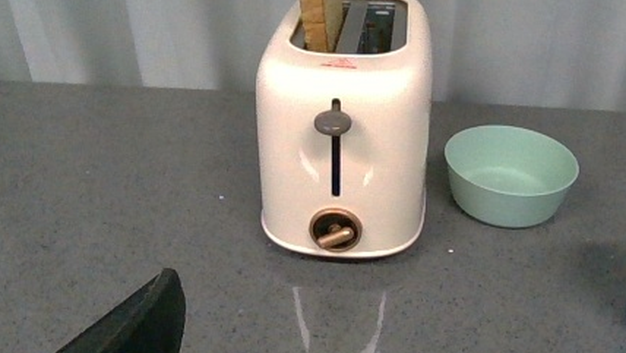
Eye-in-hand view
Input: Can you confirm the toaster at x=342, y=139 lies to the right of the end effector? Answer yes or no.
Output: no
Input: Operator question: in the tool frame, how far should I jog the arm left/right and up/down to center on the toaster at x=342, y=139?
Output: 0.8 inches to the left; 4.3 inches down
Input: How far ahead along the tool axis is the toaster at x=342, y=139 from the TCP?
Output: about 10.8 inches
